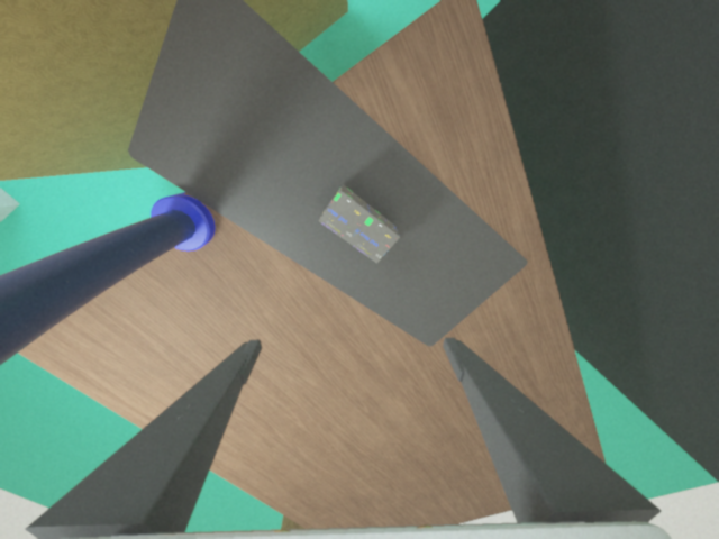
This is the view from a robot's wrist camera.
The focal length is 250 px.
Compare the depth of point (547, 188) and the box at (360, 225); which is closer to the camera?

The box at (360, 225).

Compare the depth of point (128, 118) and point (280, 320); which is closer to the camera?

Point (280, 320).

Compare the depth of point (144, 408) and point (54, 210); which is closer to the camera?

Point (144, 408).

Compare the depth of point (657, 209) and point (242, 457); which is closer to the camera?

Point (657, 209).

